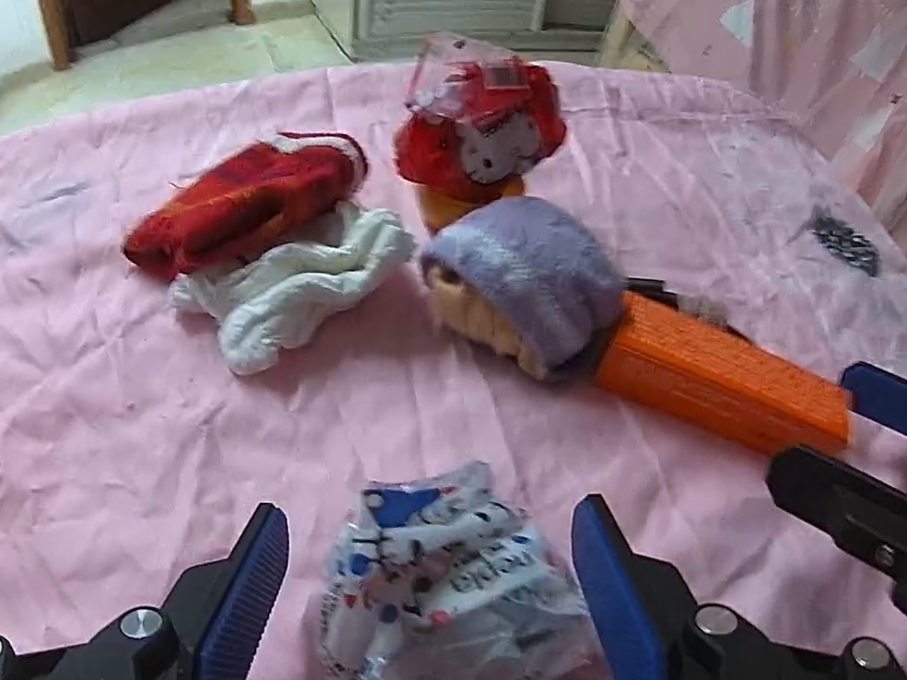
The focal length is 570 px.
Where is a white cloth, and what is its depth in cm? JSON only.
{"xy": [293, 298], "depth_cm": 16.0}
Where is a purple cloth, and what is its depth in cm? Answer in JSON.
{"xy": [524, 288], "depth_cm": 15.2}
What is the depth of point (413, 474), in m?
0.15
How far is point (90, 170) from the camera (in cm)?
21.8
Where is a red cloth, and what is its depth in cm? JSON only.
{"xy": [247, 205], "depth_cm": 15.9}
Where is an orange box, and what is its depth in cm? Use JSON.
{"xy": [726, 381], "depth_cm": 15.4}
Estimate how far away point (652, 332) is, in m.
0.16
